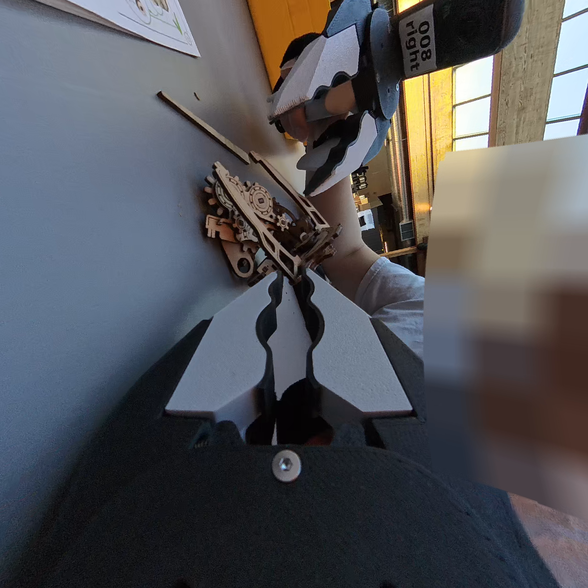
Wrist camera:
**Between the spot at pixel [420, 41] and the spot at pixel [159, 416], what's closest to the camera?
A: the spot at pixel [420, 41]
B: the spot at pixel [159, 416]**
B

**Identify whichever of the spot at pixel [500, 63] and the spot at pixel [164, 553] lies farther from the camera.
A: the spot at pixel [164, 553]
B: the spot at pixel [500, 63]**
B

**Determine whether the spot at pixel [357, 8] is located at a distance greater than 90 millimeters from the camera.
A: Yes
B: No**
A

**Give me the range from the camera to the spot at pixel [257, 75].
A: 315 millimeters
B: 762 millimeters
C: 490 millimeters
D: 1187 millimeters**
A

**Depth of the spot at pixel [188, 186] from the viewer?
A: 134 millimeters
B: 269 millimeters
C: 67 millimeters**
A

